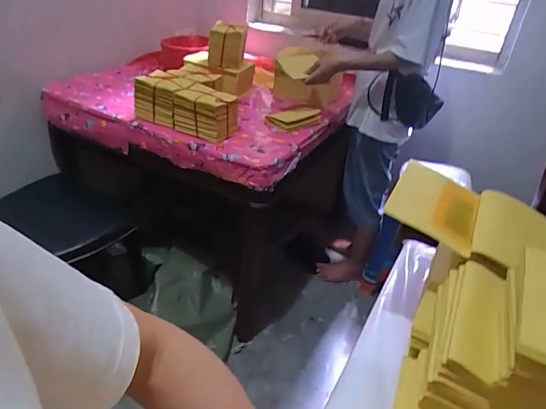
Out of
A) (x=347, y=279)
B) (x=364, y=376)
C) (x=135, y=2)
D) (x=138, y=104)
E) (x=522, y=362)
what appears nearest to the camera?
(x=522, y=362)

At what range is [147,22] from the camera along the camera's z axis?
4.244 feet

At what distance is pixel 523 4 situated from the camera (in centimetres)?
174.5

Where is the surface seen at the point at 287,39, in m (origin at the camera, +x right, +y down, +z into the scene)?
(0.073, -0.833, 2.080)

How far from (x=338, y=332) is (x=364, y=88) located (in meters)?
1.00

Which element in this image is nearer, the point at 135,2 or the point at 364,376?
the point at 364,376

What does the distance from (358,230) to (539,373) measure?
1.78 m

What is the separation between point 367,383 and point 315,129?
1.05m

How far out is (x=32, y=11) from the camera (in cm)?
149.5

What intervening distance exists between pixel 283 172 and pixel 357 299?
882 mm

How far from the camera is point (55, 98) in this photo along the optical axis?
1515mm

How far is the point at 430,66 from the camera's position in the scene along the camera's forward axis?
4.603 feet

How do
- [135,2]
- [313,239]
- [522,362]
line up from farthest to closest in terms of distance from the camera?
[313,239], [135,2], [522,362]

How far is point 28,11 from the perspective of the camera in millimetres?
1500

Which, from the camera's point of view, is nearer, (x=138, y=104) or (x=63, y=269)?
(x=63, y=269)

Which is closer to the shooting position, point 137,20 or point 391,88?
point 137,20

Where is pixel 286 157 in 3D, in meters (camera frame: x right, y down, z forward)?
(0.040, -0.143, 1.254)

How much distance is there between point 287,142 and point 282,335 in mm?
869

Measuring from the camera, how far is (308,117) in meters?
1.47

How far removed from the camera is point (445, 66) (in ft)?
5.65

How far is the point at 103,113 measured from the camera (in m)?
1.46

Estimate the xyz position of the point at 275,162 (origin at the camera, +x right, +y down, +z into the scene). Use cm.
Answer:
(0.7, -12.4, 122.2)

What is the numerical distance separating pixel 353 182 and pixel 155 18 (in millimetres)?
1050
